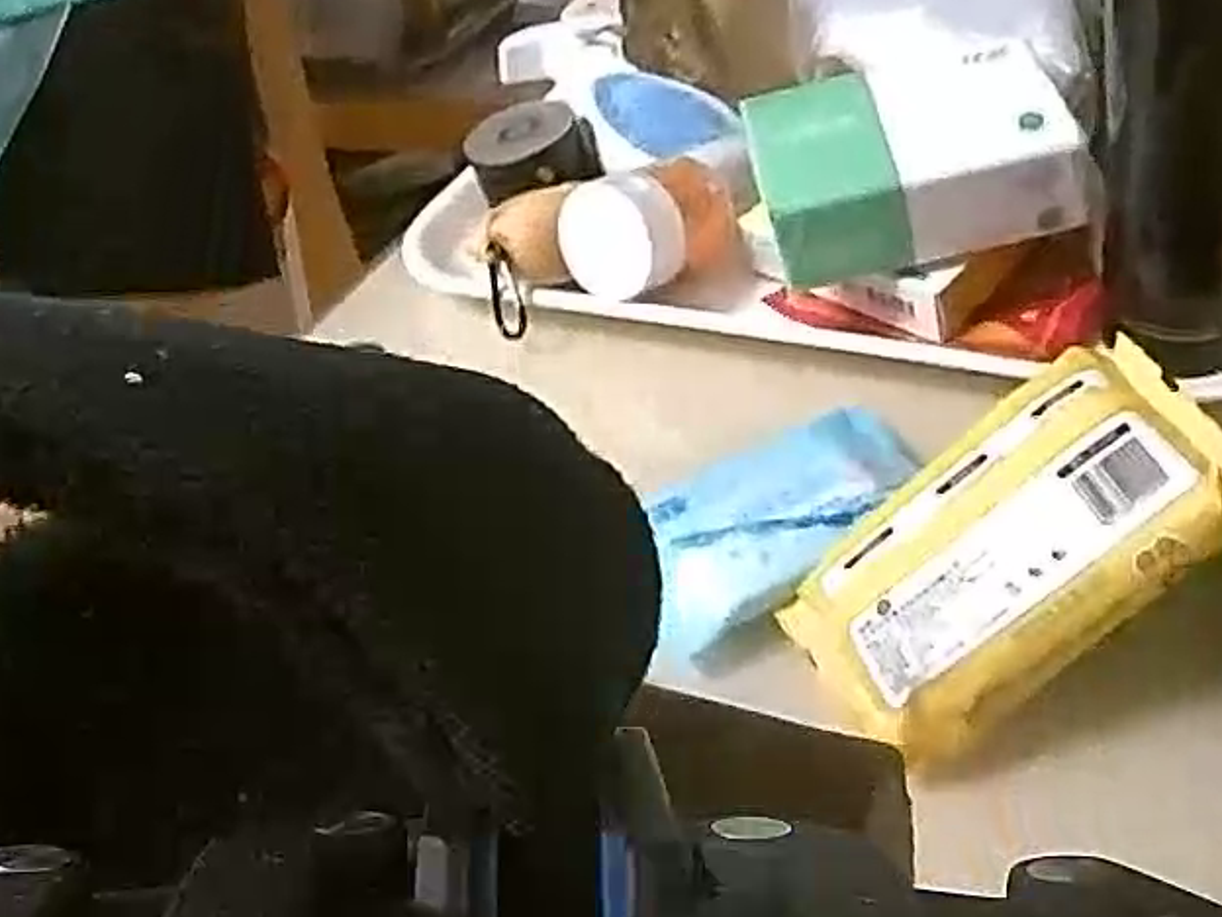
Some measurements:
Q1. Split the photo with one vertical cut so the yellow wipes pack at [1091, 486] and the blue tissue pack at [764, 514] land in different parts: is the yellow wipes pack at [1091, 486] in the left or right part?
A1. right

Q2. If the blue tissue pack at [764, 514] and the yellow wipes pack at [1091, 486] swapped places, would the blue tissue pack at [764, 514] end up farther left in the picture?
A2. no

